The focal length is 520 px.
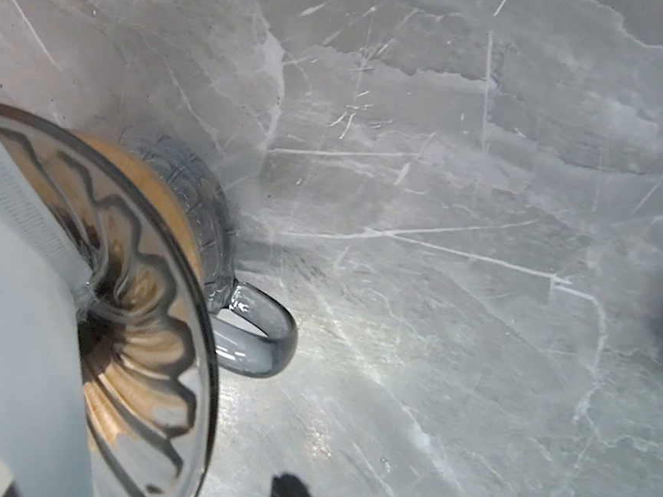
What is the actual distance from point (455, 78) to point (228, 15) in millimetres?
111

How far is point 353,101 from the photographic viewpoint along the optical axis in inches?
10.34

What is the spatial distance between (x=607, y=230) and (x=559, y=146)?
1.77 inches

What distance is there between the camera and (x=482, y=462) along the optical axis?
313mm

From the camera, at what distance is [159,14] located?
0.768ft

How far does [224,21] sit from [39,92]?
99 millimetres

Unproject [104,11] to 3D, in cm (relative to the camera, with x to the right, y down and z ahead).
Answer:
(-10.9, -10.9, 22.8)

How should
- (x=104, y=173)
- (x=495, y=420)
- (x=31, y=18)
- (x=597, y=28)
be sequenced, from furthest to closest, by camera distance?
1. (x=495, y=420)
2. (x=597, y=28)
3. (x=31, y=18)
4. (x=104, y=173)

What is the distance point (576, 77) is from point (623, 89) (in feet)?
0.069

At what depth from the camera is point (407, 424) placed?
0.301 metres

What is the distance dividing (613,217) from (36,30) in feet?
0.954

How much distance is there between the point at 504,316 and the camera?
0.299 metres

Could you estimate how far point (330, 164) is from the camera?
0.874 ft

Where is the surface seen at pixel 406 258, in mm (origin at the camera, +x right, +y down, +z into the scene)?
(32, 3, 283)

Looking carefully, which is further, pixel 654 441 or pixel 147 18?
pixel 654 441

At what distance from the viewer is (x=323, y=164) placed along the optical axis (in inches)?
10.45

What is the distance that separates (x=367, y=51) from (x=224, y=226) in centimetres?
10.5

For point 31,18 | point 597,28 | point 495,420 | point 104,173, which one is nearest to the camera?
point 104,173

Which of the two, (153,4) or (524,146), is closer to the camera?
(153,4)

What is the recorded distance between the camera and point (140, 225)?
9.8 centimetres

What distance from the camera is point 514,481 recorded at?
1.044 feet

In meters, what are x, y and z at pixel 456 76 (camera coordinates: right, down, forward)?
(0.054, -0.077, 0.271)
